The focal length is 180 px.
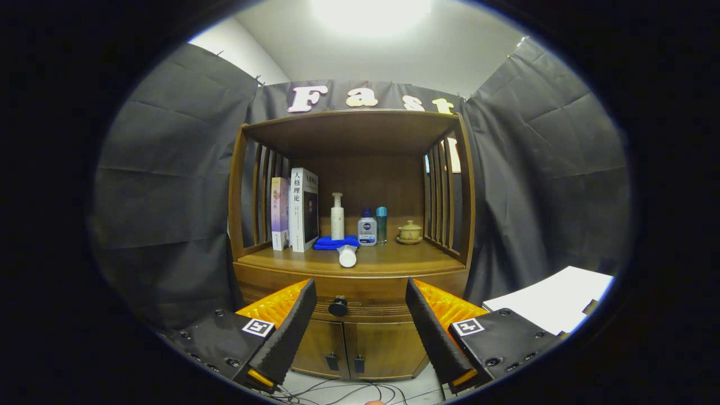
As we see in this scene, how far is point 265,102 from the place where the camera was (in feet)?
3.739

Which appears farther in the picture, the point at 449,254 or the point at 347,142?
the point at 347,142

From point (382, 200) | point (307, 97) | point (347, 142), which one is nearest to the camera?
point (347, 142)

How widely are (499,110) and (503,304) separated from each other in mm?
1480

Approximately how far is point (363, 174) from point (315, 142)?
0.242 m

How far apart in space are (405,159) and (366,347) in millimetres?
735

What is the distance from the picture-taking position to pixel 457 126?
36.3cm

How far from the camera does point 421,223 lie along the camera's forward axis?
2.255ft

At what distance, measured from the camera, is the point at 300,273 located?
1.122 feet

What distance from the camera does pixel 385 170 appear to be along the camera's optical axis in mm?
696

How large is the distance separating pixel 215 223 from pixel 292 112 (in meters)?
1.149

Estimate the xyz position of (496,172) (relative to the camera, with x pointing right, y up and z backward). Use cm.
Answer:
(86.8, 28.6, -97.0)

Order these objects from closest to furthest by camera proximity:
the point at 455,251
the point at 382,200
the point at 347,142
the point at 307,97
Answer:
1. the point at 455,251
2. the point at 347,142
3. the point at 382,200
4. the point at 307,97

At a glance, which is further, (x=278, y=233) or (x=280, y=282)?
(x=278, y=233)

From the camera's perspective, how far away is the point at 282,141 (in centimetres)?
49.0

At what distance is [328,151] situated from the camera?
0.622m

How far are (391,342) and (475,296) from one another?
0.918 meters

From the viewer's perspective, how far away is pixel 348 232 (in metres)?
0.701

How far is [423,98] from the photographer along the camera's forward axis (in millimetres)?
1485

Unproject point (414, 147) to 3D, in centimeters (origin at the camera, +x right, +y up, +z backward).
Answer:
(17.2, 24.7, -58.7)

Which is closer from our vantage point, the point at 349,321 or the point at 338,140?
the point at 349,321

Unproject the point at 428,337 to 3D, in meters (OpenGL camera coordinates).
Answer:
(0.037, -0.084, -0.076)

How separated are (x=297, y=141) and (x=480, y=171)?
119.1 centimetres
